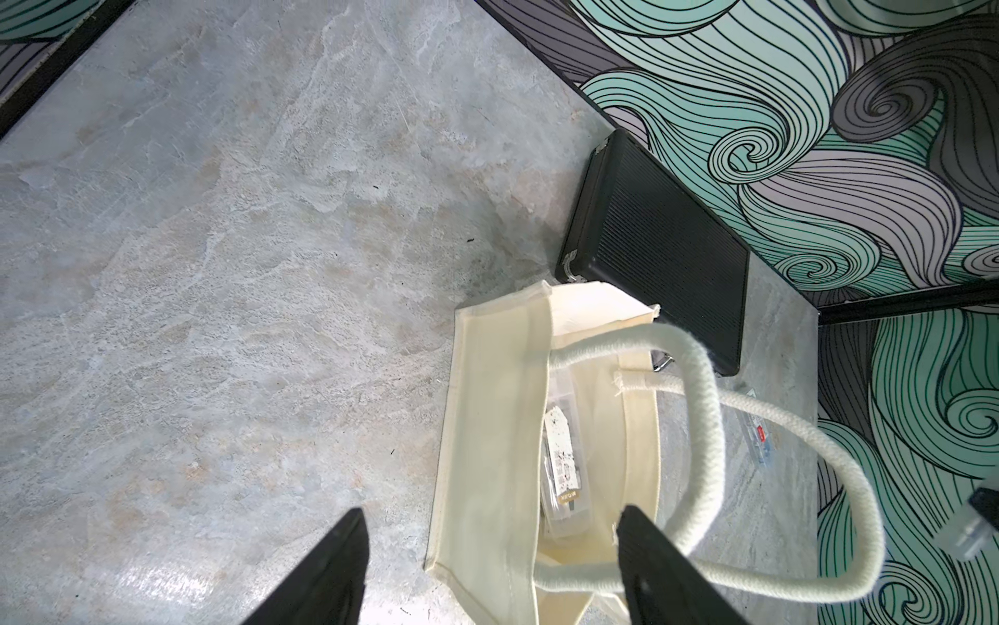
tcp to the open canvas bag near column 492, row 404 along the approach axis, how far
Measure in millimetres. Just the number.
161
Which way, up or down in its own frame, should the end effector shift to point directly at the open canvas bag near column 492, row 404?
down
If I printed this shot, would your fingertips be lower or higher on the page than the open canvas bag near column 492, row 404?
Lower
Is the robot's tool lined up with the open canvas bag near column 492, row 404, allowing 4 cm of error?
No
